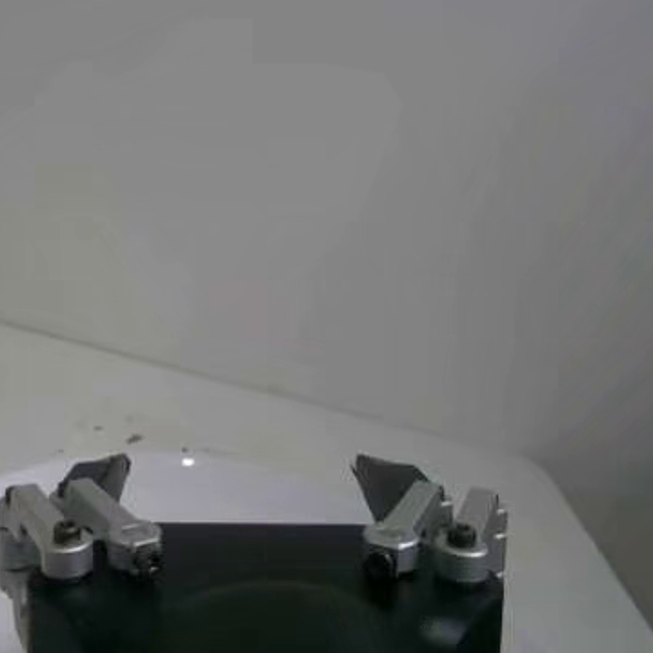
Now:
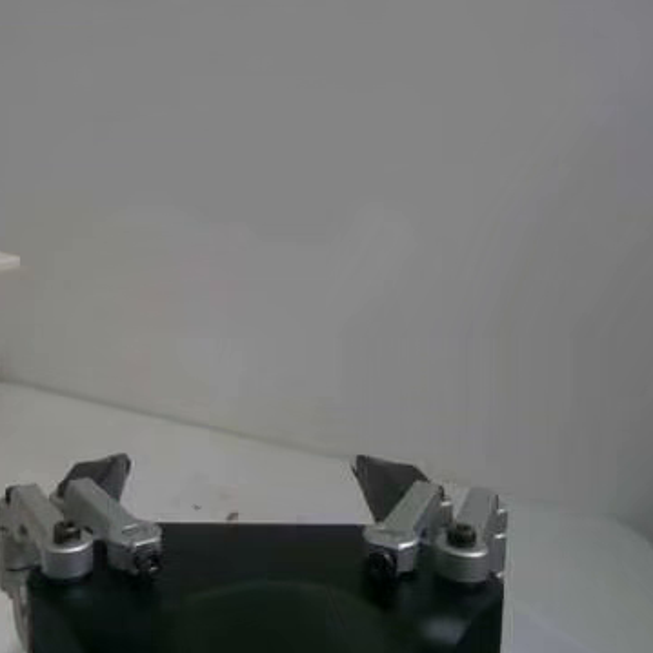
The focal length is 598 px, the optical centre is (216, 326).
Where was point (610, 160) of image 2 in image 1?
[540, 89]
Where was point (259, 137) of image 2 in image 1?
[185, 47]
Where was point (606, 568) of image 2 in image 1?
[503, 499]
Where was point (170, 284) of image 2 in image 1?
[89, 204]
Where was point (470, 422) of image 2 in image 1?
[387, 357]
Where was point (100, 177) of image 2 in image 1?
[18, 85]
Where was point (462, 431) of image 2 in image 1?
[380, 366]
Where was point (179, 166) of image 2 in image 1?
[101, 76]
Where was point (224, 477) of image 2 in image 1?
[133, 402]
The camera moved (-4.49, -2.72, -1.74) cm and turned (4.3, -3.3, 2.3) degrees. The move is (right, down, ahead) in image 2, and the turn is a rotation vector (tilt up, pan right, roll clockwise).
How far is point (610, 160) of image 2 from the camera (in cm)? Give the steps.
In image 1: (540, 89)
Lens distortion: small
Without the rotation = (540, 89) rotated by (-4.3, 3.3, -2.3) degrees = (567, 119)
Shift in x = 567 - 610 = -43 px
Pixels from centre = 567 - 216 = 351 px
Depth = (focal length * move right - pixels from centre * move ahead) / shift = (598 * (-4.49) - 351 * (-1.74)) / (-43) = (-2685.02 - (-610.74)) / (-43) = -2074.28 / (-43) = 48.2 cm
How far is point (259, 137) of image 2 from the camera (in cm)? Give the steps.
In image 1: (185, 47)
Lens distortion: small
Without the rotation = (185, 47) rotated by (-4.3, 3.3, -2.3) degrees = (210, 101)
Shift in x = 210 - 259 = -49 px
Pixels from centre = 210 - 216 = -6 px
Depth = (focal length * move right - pixels from centre * move ahead) / shift = (598 * (-4.49) - (-6) * (-1.74)) / (-49) = (-2685.02 - 10.44) / (-49) = -2695.46 / (-49) = 55.0 cm
